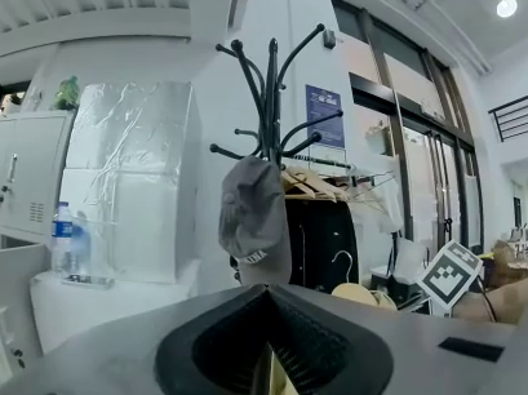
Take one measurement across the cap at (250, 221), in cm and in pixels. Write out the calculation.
True size ≈ 12.3 cm
Opposite edges: (219, 225), (286, 217)
Apparent size = √((286 − 219)² + (225 − 217)²) = 67 px
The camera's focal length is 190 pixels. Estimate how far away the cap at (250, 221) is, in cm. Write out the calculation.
Depth = focal length × true size / apparent size = 190 × 12.3 / 67 = 34.9 cm
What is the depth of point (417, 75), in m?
2.406
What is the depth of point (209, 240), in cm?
95.7
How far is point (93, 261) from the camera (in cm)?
47.5
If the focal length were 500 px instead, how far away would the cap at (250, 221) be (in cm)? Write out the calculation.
Depth = focal length × true size / apparent size = 500 × 12.3 / 67 = 91.8 cm
